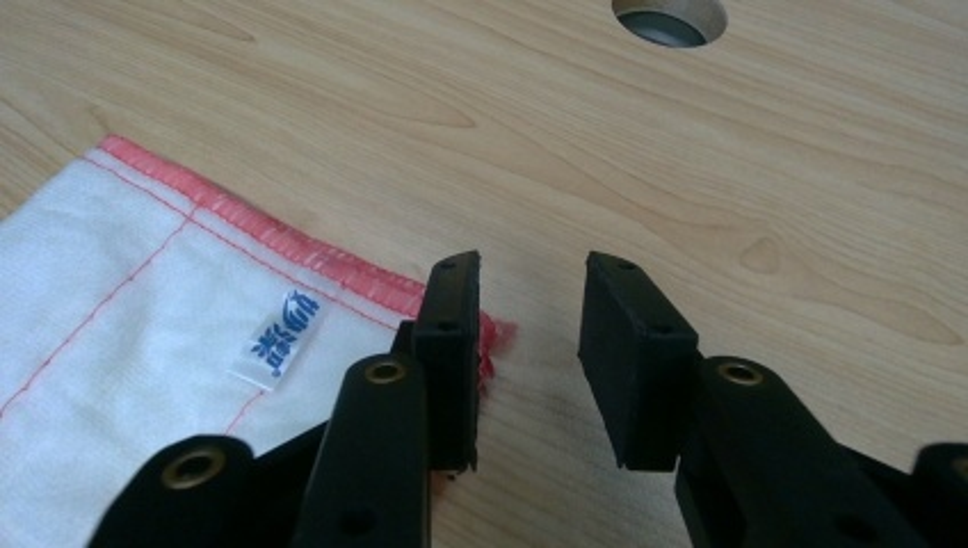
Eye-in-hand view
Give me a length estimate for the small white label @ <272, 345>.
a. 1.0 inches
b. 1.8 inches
a
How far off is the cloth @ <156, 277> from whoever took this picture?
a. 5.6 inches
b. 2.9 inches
a
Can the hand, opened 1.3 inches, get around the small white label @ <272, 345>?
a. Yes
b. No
a
